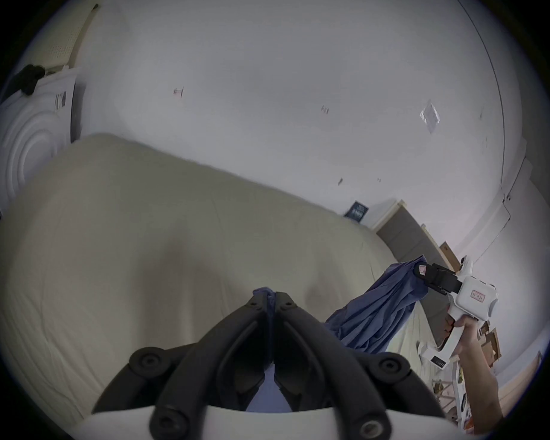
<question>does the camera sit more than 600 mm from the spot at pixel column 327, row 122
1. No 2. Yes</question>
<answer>2. Yes</answer>
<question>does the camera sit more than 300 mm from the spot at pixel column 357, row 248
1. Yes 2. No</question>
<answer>1. Yes</answer>
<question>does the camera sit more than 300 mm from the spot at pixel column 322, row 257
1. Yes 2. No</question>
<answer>1. Yes</answer>
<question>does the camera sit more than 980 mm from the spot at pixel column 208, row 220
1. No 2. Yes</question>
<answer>1. No</answer>
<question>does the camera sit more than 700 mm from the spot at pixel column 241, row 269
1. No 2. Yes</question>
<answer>1. No</answer>
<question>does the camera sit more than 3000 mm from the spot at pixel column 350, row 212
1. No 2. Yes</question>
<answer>1. No</answer>
